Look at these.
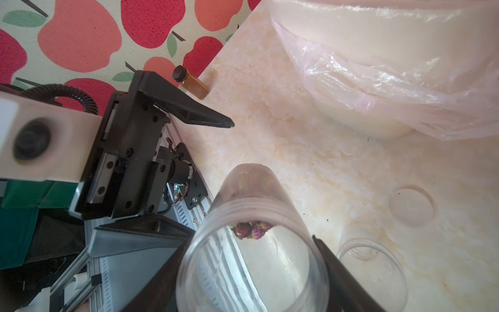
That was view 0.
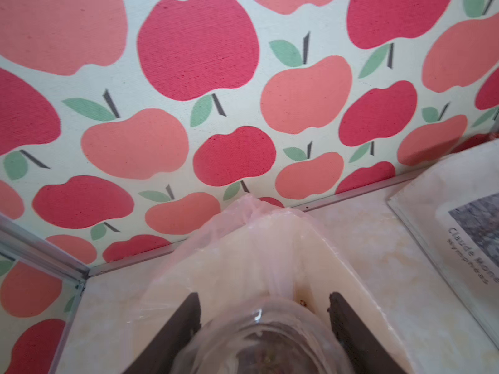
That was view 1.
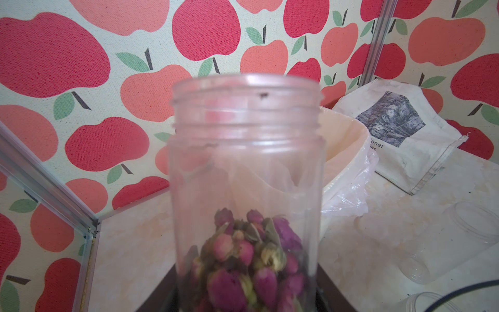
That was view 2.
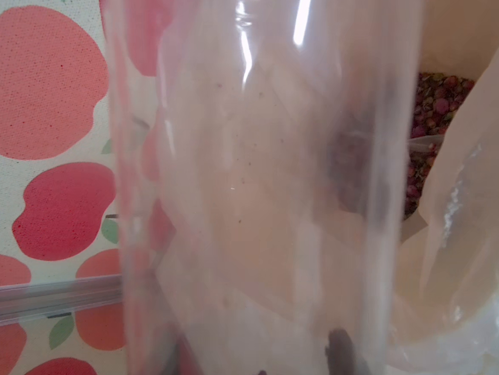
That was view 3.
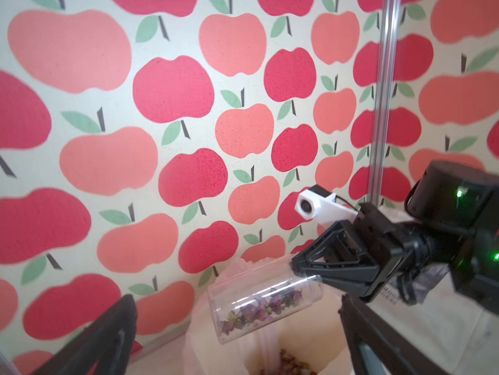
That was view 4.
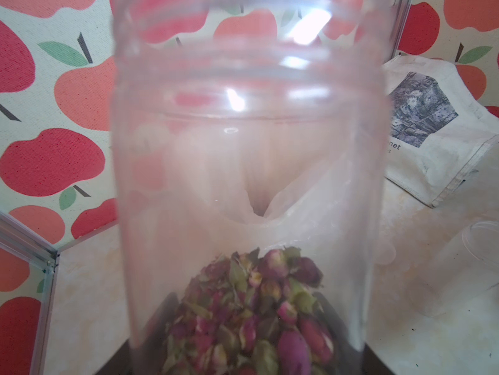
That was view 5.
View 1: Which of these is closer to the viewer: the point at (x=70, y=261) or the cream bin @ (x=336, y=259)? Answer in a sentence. The cream bin @ (x=336, y=259) is the nearer one.
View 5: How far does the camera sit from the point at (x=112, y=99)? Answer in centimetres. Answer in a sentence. The camera is 41.4 centimetres from the point at (x=112, y=99).
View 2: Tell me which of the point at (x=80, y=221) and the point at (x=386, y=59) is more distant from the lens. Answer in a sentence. My answer is the point at (x=386, y=59).
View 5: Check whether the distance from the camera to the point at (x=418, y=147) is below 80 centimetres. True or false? true
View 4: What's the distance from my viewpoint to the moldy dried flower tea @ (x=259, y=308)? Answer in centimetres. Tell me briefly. Looks like 20.8 centimetres.
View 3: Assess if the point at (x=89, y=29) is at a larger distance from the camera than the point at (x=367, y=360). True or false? true
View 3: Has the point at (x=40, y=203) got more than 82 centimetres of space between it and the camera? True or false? false
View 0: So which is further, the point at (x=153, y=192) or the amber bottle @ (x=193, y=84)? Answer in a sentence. The amber bottle @ (x=193, y=84) is deeper.
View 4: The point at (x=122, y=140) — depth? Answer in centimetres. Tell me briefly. About 44.5 centimetres.
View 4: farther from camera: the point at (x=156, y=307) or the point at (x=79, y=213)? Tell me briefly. Probably the point at (x=156, y=307).
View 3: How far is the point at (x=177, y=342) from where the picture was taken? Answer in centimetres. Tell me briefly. Around 29.1 centimetres.
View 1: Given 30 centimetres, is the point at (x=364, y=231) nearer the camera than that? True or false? false
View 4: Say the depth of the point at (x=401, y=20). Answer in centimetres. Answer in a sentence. I'd estimate 67.8 centimetres.
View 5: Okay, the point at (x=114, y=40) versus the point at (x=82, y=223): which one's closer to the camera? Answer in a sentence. The closer one is the point at (x=114, y=40).
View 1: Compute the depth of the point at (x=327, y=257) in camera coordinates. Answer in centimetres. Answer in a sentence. I'd estimate 21.4 centimetres.
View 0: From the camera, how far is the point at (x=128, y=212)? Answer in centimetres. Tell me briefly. Depth: 13.7 centimetres.
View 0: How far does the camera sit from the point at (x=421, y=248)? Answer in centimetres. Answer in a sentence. I'd estimate 26.1 centimetres.
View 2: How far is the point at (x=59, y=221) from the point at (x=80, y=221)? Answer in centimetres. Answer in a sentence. My estimate is 5.8 centimetres.
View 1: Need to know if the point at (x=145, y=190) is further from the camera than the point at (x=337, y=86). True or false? true
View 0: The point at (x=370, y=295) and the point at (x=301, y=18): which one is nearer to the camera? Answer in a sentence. It looks like the point at (x=370, y=295) is nearer.
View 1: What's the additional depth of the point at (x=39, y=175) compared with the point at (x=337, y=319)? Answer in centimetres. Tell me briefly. Around 34.9 centimetres deeper.
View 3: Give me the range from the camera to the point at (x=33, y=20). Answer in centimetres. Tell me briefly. 32.7 centimetres or so.
